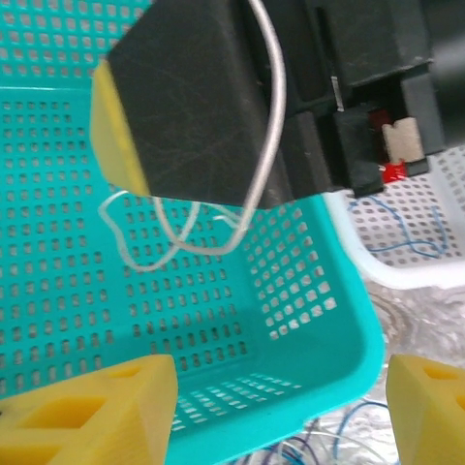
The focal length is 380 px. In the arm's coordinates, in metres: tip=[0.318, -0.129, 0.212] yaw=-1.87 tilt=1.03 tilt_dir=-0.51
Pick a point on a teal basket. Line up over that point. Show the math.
Teal basket: pixel (349, 320)
Going straight down, the gripper lands at: (214, 416)
Gap right in the image ≈ 0.074 m
Gap up in the image ≈ 0.053 m
Image right, in the arm's axes = (cos(yaw), sin(yaw)) = (cos(-1.87), sin(-1.87)) = (-0.295, -0.956)
Image up, in the arm's axes = (-sin(yaw), cos(yaw)) = (0.956, -0.295)
Move = gap right × image right + gap up × image up = 0.074 × (-0.295, -0.956) + 0.053 × (0.956, -0.295) = (0.029, -0.086) m
Goal = tip + move = (0.318, -0.129) + (0.029, -0.086) = (0.347, -0.215) m
Length of the move = √(0.029² + (-0.086)²) = 0.091 m
Lined up to begin with (within 0.02 m)? 0.091 ≥ 0.02, so no
